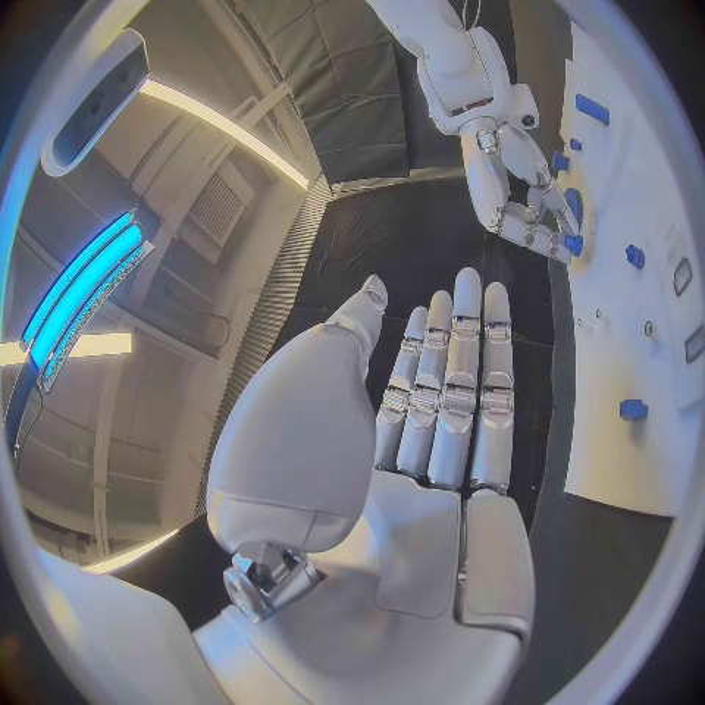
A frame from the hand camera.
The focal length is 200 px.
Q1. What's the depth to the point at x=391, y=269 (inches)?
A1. 35.2

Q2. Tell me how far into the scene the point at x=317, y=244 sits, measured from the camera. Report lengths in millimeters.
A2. 1197

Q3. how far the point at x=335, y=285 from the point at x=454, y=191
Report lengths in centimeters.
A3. 76.6

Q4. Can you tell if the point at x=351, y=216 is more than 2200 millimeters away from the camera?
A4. no

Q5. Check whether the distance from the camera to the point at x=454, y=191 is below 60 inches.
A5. yes

